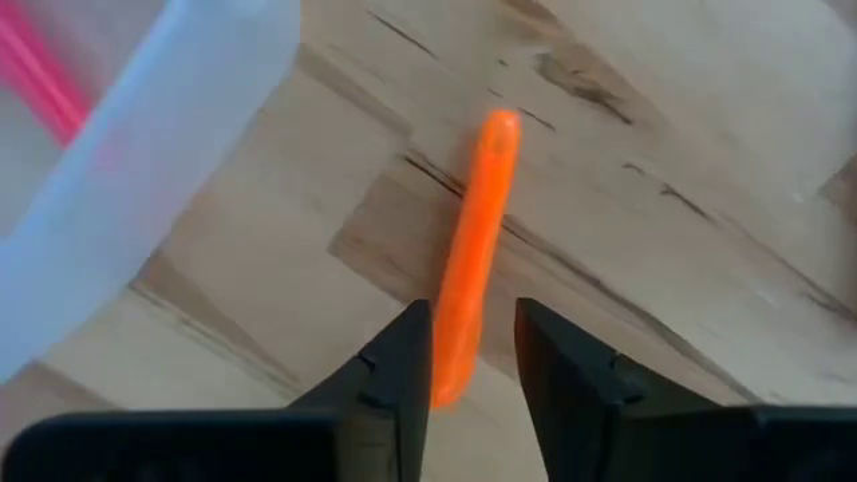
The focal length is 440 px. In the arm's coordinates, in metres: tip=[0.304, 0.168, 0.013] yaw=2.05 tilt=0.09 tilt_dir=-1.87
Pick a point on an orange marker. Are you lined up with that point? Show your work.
Orange marker: at (472, 261)
Going straight down, the gripper lands at: (475, 295)
Gap right in the picture ≈ -0.002 m
Gap up in the picture ≈ 0.010 m
Picture right, in the arm's axes = (cos(yaw), sin(yaw)) = (cos(2.05), sin(2.05)) = (-0.461, 0.887)
Picture up, in the arm's axes = (-sin(yaw), cos(yaw)) = (-0.887, -0.461)
Move = gap right * picture right + gap up * picture up = -0.002 * (-0.461, 0.887) + 0.010 * (-0.887, -0.461) = (-0.008, -0.006) m
New position = tip + move = (0.304, 0.168) + (-0.008, -0.006) = (0.296, 0.162) m
Length of the move = sqrt((-0.008)^2 + (-0.006)^2) = 0.010 m
Lined up (within 0.02 m)? 0.010 < 0.02, so yes
